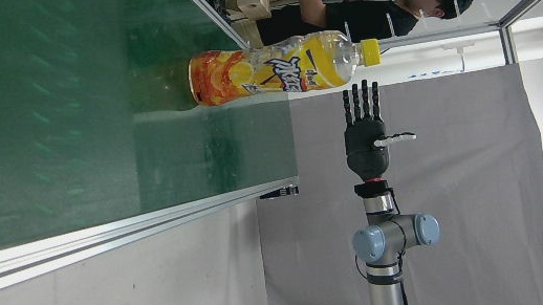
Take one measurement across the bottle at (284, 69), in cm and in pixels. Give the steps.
True span ≈ 5.6 cm
Edge pixels: (280, 42), (288, 90)
Span in pixels = √((288 - 280)² + (90 - 42)²) = 49 px
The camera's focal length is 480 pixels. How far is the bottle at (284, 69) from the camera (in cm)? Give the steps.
Depth = focal length · true span / span in pixels = 480 · 5.6 / 49 = 54.9 cm
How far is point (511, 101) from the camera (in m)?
1.541
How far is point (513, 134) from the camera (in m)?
1.526
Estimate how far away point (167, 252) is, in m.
0.911
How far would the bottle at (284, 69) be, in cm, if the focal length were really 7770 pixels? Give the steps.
Depth = focal length · true span / span in pixels = 7770 · 5.6 / 49 = 888.0 cm
